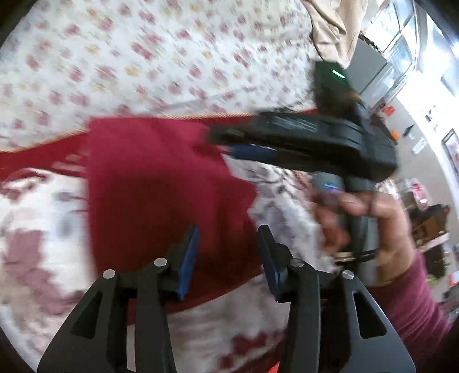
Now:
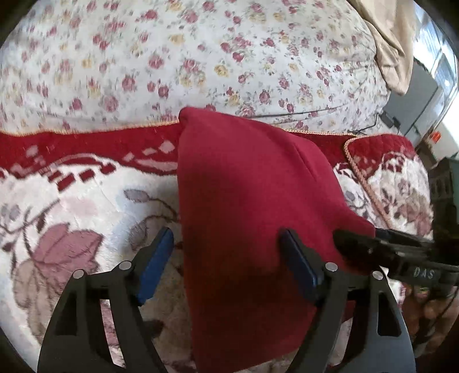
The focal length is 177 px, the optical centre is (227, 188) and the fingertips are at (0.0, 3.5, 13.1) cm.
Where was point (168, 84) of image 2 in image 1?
[86, 92]
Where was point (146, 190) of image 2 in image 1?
[71, 191]
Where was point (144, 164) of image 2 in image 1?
[70, 169]
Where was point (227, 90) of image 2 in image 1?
[137, 88]
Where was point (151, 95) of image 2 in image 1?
[73, 105]
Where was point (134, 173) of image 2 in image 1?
[62, 179]
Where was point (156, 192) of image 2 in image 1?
[80, 192]
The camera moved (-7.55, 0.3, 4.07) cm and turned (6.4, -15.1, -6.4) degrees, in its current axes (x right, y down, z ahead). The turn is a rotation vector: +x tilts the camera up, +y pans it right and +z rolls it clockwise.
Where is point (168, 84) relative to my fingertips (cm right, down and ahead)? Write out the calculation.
Same point in image 1: (86, 92)
Lens distortion: too large to triangulate
Depth by eye ≈ 25.2 cm
Right of the camera ≈ -10.0 cm
Down from the camera ≈ -17.7 cm
From the fingertips = (right, down, depth) − fingertips = (-10.0, -17.7, 25.2) − (0.0, 3.5, 13.1) = (-10.0, -21.2, 12.1) cm
Between the fingers? no
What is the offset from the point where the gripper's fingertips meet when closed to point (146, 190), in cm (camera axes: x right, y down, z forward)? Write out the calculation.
Same point in image 1: (71, 191)
Lens distortion: too large to triangulate
Depth by eye ≈ 17.8 cm
Right of the camera ≈ -8.7 cm
Down from the camera ≈ 0.2 cm
From the fingertips = (right, down, depth) − fingertips = (-8.7, 0.2, 17.8) − (0.0, 3.5, 13.1) = (-8.7, -3.3, 4.7) cm
Between the fingers? no
